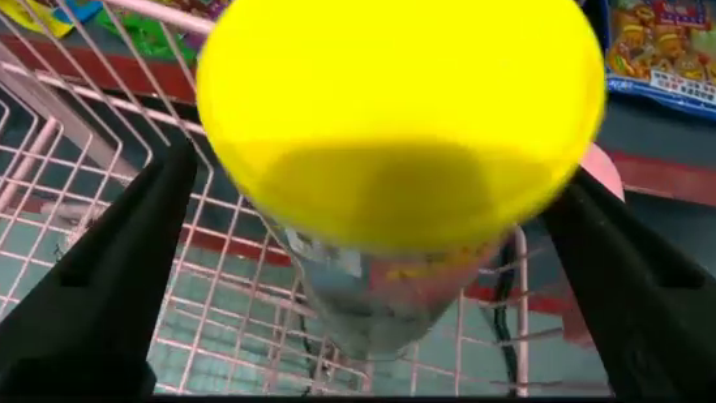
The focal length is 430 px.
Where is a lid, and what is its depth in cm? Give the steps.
Position in the image: (398, 89)
Opposite edges: (196, 94), (604, 94)
Size in the image = 604 - 196 = 408 px
Real size ~ 6.5 cm
Distance from the camera = focal length * real size / size in the image = 430 * 6.5 / 408 = 6.9 cm
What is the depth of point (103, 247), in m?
0.085
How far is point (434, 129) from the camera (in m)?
0.062
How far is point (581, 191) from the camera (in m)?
0.102
